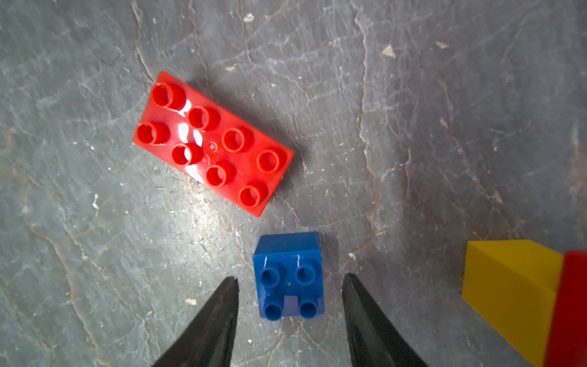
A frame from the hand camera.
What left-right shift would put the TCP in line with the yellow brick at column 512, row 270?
92 mm right

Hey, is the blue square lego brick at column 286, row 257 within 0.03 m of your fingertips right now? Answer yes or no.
yes

